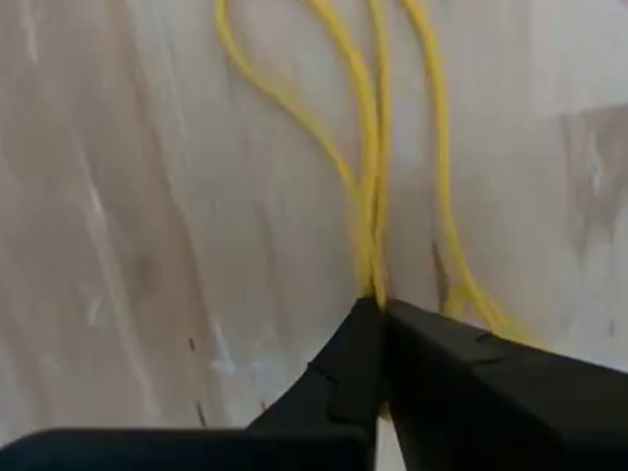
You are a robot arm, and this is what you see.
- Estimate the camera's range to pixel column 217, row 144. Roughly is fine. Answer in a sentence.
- From the viewpoint of this photo, pixel column 217, row 144 is 4 inches away.
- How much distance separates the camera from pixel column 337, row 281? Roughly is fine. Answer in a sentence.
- Measured from the camera, pixel column 337, row 281 is 4 inches away.
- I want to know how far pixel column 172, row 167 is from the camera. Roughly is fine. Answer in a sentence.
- The distance from the camera to pixel column 172, row 167 comes out to 4 inches.
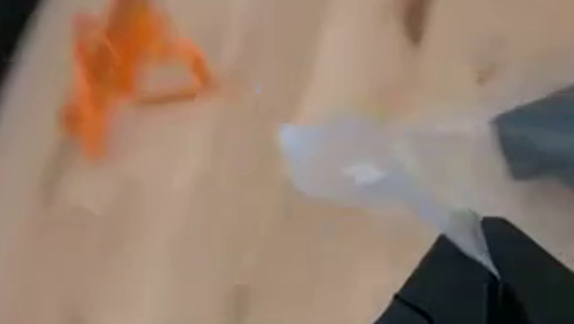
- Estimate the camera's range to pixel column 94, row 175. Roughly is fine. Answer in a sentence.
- From the viewpoint of this photo, pixel column 94, row 175 is 12 inches away.
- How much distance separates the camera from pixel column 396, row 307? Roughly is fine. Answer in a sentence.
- Measured from the camera, pixel column 396, row 307 is 3 inches away.
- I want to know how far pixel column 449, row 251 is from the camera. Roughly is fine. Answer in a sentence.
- The distance from the camera to pixel column 449, row 251 comes out to 3 inches.
